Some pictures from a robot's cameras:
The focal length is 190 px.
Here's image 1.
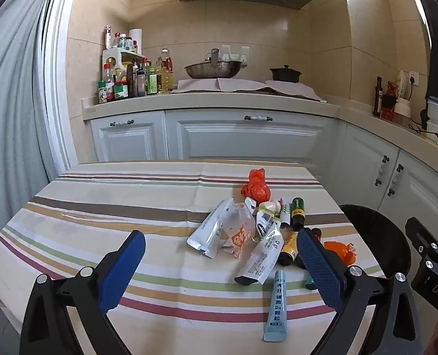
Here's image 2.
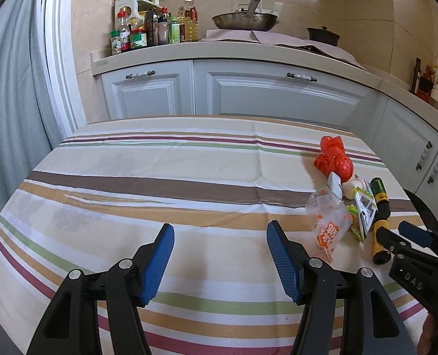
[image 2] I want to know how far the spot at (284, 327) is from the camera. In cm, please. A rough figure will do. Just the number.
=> 10
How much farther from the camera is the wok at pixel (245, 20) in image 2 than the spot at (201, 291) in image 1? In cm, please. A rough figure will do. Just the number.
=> 39
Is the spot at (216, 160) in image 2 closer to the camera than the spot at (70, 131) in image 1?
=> yes
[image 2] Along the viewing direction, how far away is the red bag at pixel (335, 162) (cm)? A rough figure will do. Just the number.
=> 23
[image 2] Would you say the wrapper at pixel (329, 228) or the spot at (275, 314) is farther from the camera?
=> wrapper at pixel (329, 228)
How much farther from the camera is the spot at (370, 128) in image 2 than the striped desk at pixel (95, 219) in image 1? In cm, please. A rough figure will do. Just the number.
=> 35
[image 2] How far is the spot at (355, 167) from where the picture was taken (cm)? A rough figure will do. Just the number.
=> 27
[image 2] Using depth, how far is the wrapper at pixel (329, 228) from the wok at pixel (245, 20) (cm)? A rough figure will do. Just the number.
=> 84
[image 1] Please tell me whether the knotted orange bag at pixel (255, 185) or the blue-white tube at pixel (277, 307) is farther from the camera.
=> knotted orange bag
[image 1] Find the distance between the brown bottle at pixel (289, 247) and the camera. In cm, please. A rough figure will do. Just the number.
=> 22
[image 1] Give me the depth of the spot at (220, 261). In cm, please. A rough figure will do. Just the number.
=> 23
